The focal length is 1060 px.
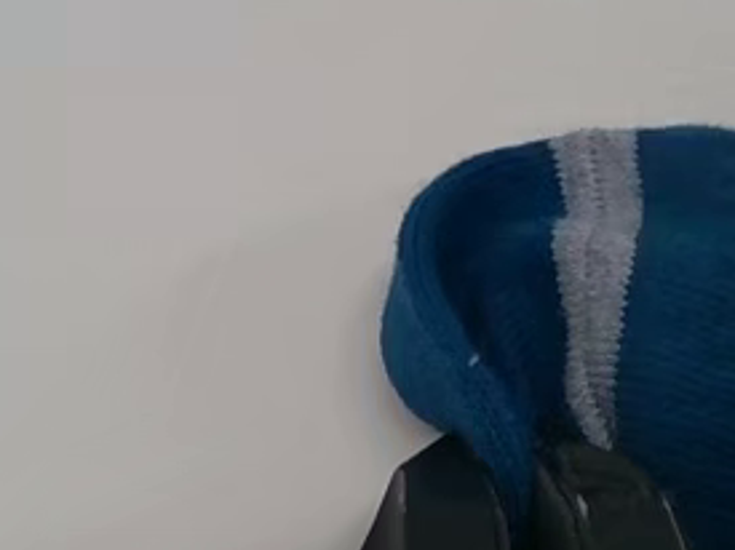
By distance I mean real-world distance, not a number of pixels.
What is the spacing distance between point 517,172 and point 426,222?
12 millimetres

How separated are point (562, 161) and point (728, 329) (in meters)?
0.023

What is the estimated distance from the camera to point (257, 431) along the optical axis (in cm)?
10.1

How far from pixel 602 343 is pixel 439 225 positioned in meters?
0.019

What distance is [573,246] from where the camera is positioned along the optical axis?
10.0cm

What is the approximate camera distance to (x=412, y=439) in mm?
97

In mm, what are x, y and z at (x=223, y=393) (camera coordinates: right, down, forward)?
(-14, 12, 104)

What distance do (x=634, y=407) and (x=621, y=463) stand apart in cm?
1.7

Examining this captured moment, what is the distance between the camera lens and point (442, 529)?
0.234ft

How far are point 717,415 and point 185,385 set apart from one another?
51mm

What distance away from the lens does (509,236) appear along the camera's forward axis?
100mm

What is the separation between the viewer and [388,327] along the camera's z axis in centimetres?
10.0

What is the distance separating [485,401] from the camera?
84 mm

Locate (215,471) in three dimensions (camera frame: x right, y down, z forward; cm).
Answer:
(-1.4, 1.9, 10.0)

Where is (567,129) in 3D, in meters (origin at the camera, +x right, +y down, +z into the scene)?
(0.022, -0.016, 0.117)

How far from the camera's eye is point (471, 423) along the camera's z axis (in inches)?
3.29

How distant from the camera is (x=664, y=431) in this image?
0.306 feet
